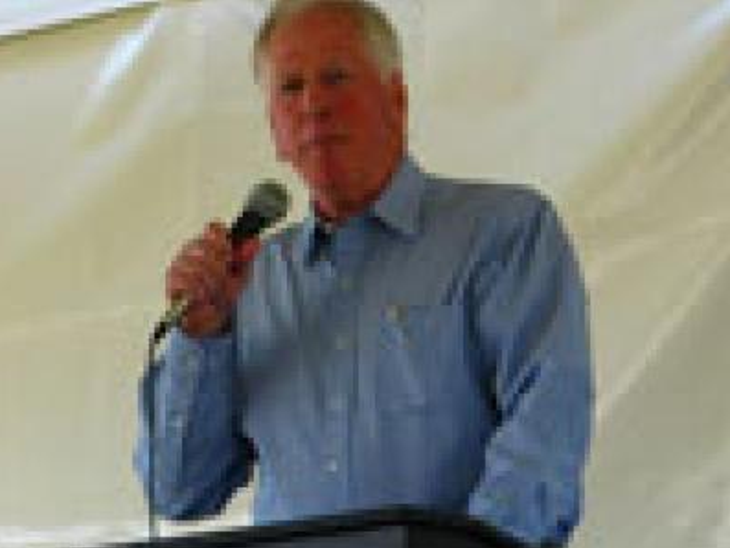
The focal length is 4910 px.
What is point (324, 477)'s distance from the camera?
6.25 metres

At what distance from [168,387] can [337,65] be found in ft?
1.60

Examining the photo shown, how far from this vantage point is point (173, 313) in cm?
620

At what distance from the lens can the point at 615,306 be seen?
772cm

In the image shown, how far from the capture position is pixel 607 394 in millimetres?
7676

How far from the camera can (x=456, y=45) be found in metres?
8.17

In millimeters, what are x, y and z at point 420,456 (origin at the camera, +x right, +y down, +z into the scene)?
(69, 229, 6144)

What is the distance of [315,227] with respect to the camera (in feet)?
21.7

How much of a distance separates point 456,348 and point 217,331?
0.36 m

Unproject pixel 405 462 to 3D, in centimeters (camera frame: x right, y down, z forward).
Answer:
(5, 24, 616)

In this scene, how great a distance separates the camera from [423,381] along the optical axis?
618cm

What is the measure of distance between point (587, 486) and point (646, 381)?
191mm

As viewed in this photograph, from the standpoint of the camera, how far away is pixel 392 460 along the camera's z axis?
6172mm

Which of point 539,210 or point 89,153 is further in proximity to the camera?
point 89,153

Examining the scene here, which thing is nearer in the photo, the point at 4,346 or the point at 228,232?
the point at 228,232

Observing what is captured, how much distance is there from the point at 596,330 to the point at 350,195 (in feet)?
4.12

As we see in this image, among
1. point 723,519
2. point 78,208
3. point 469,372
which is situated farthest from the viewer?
point 78,208

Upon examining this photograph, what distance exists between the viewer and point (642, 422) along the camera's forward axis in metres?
7.60

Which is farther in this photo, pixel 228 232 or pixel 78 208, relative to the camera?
pixel 78 208

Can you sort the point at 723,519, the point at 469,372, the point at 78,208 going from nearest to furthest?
the point at 469,372 → the point at 723,519 → the point at 78,208

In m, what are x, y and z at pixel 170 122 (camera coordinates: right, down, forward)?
(-0.34, -0.27, 8.65)

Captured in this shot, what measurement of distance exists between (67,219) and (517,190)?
2.42 m

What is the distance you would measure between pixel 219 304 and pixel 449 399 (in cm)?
35
